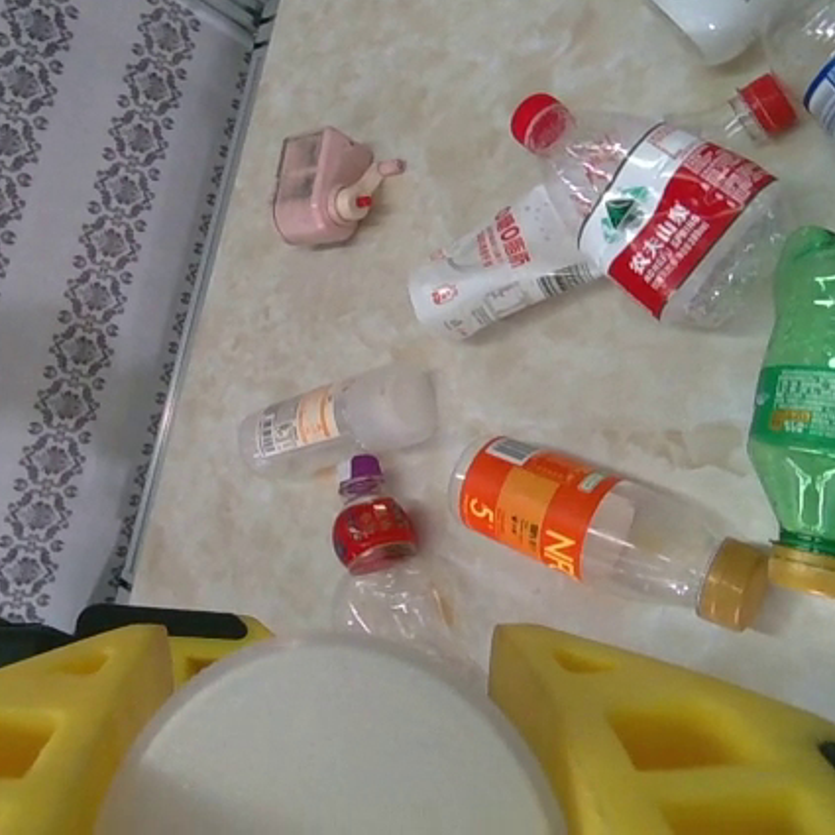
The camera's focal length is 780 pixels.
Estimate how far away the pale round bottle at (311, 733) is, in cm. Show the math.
Actual size ~ 3.3 cm
Edges: (140, 733), (519, 733)
Size in pixels = 519 - 140 = 379 px
Depth = focal length * actual size / size in pixels = 780 * 3.3 / 379 = 6.8 cm
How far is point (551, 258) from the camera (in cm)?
46.1
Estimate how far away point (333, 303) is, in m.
0.647
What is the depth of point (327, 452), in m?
0.554
